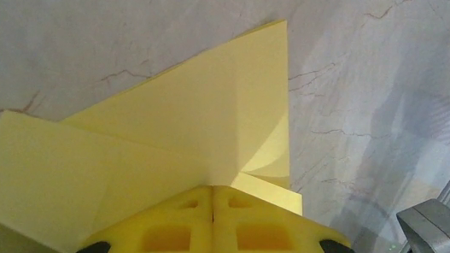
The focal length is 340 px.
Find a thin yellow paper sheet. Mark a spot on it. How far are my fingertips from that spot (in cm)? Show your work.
Where the fingertips would meet: pixel (212, 205), depth ~ 9.3 cm
Thin yellow paper sheet: pixel (54, 181), depth ~ 6.0 cm
Forward = object depth - fingertip depth = 6.0 - 9.3 = -3.3 cm
Right of the fingertips ~ -2.9 cm
Down from the fingertips ~ -1.6 cm
Distance = sqrt(forward**2 + right**2 + down**2) = sqrt((-3.3)**2 + (-2.9)**2 + (-1.6)**2) = 4.7 cm
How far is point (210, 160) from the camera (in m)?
0.089
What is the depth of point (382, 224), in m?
0.249
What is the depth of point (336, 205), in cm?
16.9
